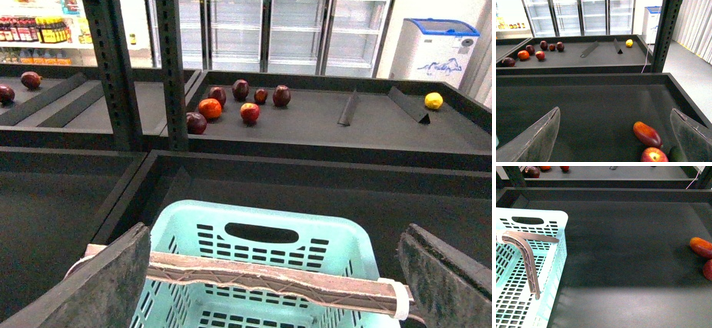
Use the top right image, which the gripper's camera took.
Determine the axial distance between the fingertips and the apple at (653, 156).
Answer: 15.8 centimetres forward.
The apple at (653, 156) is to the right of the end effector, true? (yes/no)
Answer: yes
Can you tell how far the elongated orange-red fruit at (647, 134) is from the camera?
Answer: It's roughly 47.2 centimetres from the lens.
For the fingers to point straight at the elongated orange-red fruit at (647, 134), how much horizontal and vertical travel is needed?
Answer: Shift it 14.5 centimetres right and 32.6 centimetres down.
